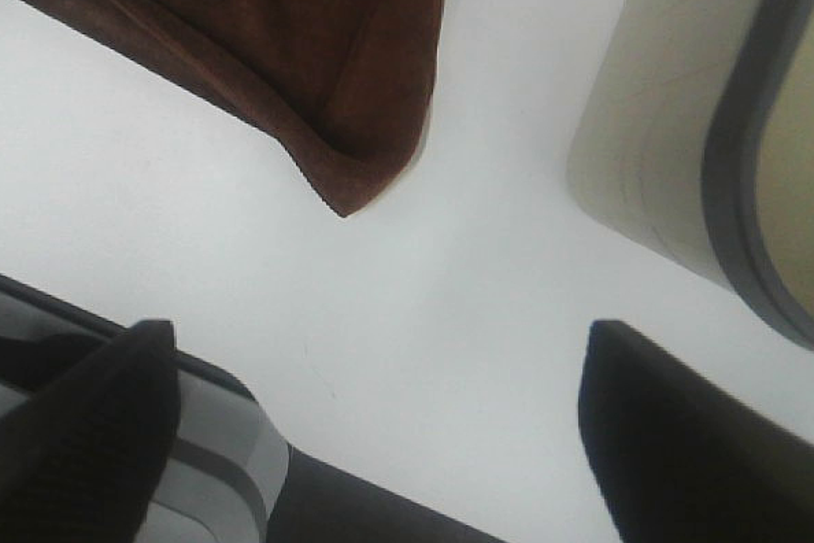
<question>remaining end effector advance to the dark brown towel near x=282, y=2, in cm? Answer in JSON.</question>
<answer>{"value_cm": 25}</answer>
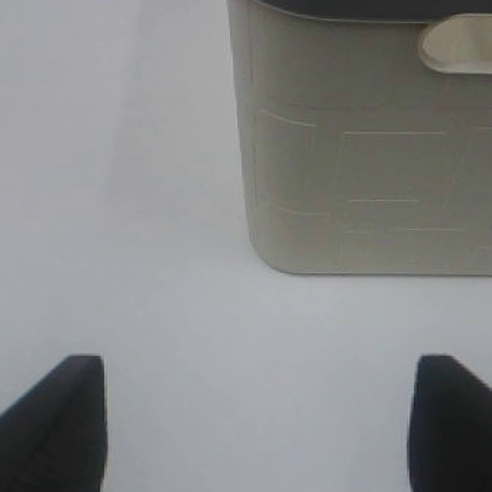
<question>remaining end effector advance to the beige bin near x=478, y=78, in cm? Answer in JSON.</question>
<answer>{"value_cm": 15}</answer>
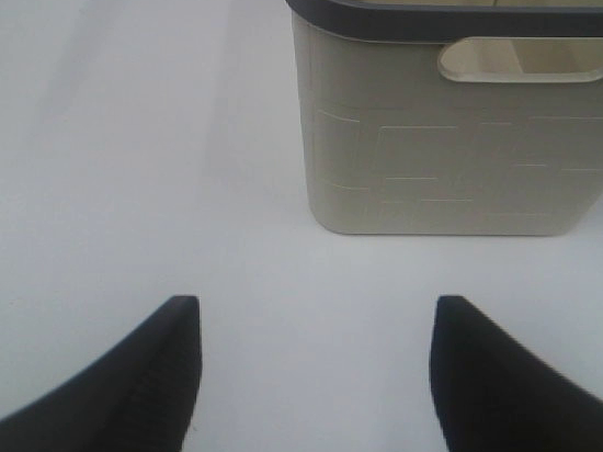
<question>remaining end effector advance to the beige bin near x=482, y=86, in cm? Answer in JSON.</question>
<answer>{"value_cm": 15}</answer>
